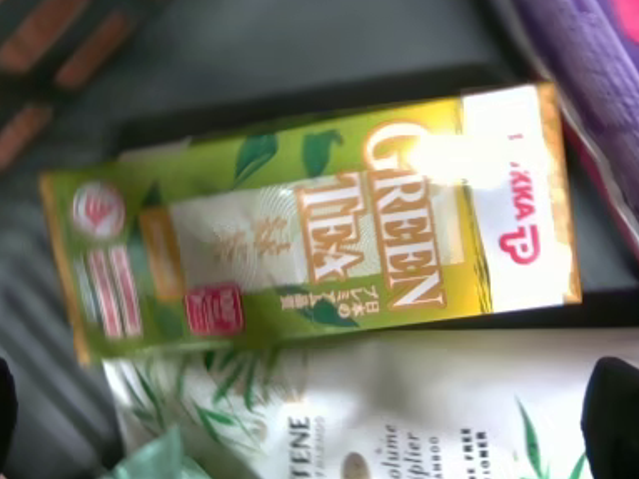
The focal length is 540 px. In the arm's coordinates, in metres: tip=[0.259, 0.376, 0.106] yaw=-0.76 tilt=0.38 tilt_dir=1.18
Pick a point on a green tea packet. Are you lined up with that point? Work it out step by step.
Green tea packet: pixel (374, 219)
Where the gripper would land: (310, 314)
Gap right in the picture ≈ 0.015 m
Gap up in the picture ≈ 0.025 m
Picture right, in the arm's axes = (cos(yaw), sin(yaw)) = (cos(-0.76), sin(-0.76)) = (0.725, -0.689)
Picture up, in the arm's axes = (-sin(yaw), cos(yaw)) = (0.689, 0.725)
Move = gap right · picture right + gap up · picture up = 0.015 · (0.725, -0.689) + 0.025 · (0.689, 0.725) = (0.028, 0.008) m
Target = tip + move = (0.259, 0.376) + (0.028, 0.008) = (0.287, 0.384) m
Length of the move = √(0.028² + 0.008²) = 0.029 m
Lined up (within 0.02 m)? 0.029 ≥ 0.02, so no
